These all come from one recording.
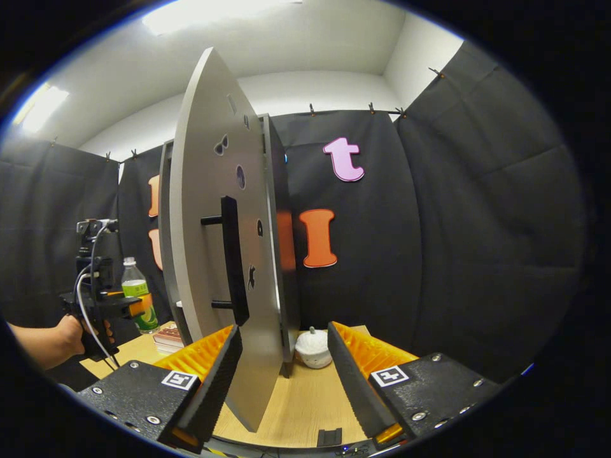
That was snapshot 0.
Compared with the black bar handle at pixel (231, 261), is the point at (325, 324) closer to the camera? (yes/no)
No.

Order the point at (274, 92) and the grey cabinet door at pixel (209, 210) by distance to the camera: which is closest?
The grey cabinet door at pixel (209, 210).

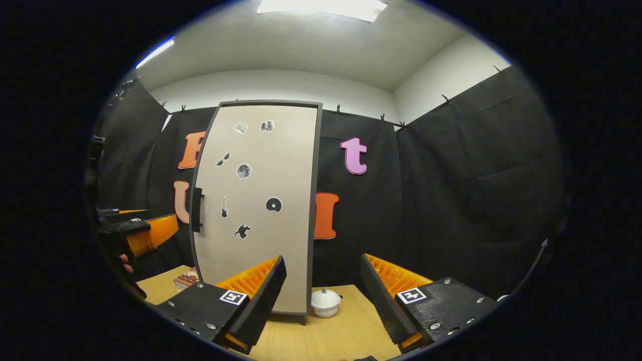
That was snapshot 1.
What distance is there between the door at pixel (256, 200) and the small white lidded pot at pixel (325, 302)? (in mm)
558 mm.

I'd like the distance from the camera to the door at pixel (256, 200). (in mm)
431 mm.

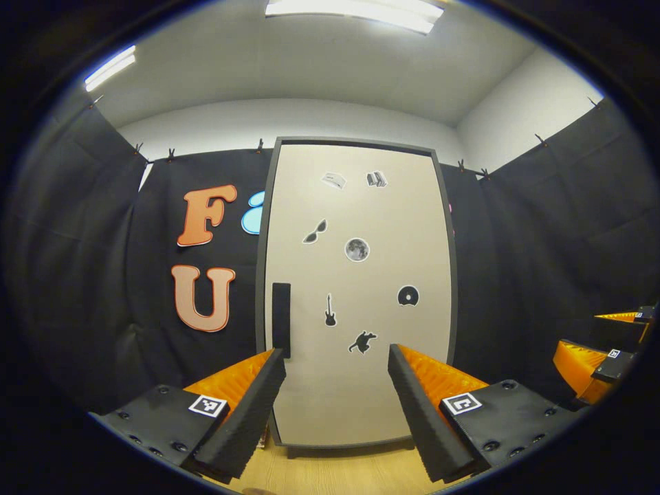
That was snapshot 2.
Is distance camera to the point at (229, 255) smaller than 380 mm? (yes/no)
No.

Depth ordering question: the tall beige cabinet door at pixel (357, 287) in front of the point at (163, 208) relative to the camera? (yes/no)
Yes.

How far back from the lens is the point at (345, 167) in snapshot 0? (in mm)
1050 mm.

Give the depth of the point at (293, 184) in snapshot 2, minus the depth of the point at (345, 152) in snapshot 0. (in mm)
-650 mm.

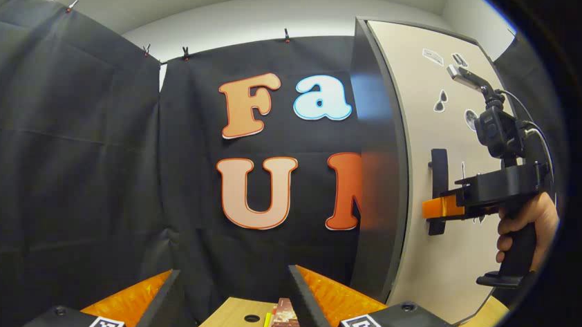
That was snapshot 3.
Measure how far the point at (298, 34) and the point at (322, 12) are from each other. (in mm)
788 mm.

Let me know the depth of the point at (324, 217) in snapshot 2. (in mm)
385 mm.

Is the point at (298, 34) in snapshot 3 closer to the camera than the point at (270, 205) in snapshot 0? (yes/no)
No.

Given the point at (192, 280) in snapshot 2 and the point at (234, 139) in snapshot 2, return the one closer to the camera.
The point at (192, 280) in snapshot 2.

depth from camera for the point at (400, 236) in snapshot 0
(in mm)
1000 mm.

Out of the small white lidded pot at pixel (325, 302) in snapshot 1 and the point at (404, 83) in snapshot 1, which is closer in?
The small white lidded pot at pixel (325, 302) in snapshot 1.

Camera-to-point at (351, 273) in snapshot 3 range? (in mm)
707 mm.

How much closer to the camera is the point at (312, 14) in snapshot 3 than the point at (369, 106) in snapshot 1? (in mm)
321 mm.

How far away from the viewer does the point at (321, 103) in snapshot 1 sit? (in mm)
548 mm.

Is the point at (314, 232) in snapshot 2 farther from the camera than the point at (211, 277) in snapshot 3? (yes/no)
No.

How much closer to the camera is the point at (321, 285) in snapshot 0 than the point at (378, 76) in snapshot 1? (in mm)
652 mm.

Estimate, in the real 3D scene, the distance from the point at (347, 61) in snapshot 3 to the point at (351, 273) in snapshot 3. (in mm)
964 mm.

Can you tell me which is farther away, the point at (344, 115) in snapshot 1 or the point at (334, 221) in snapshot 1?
The point at (344, 115) in snapshot 1.

